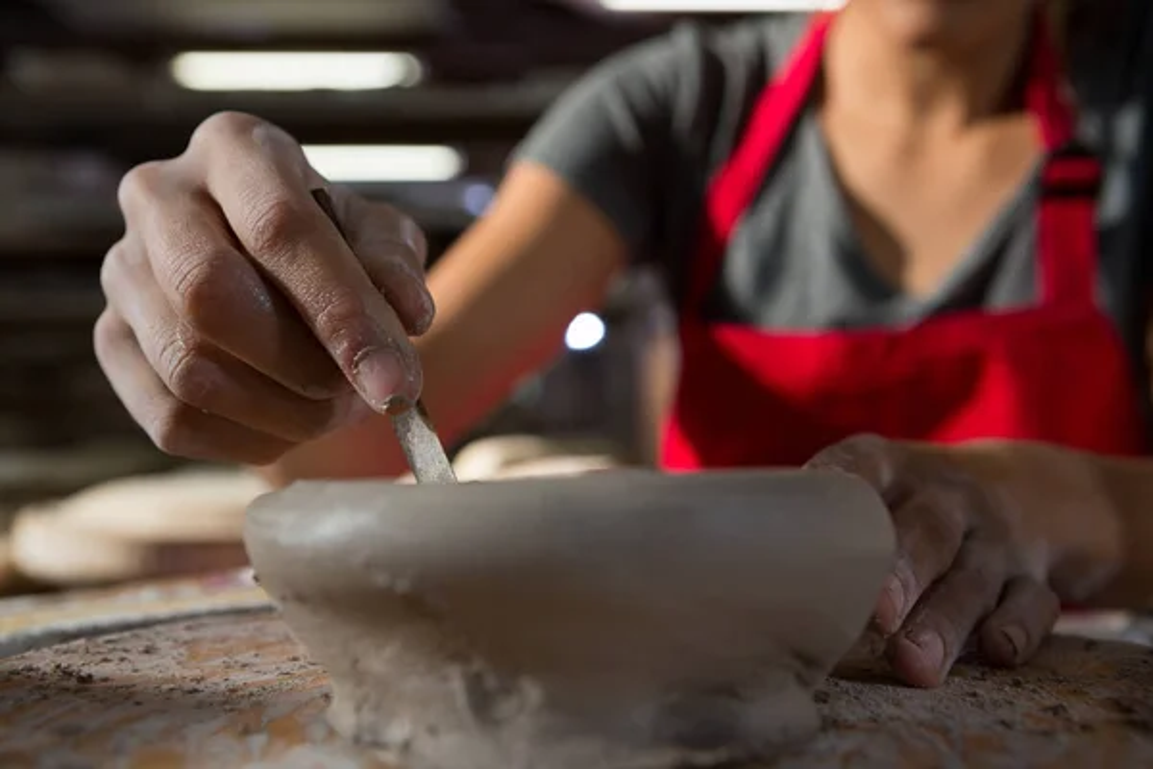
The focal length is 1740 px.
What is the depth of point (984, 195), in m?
0.973
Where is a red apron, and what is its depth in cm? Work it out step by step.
Position in the image: (925, 358)
Edge pixels: (683, 354), (1094, 308)
Size in pixels = sqrt((1094 - 683)^2 + (354 - 308)^2) = 414 px
True size ≈ 22.5 cm
Distance = focal length * true size / size in pixels = 1740 * 22.5 / 414 = 94.6 cm
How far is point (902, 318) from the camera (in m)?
0.959
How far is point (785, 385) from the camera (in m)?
0.961
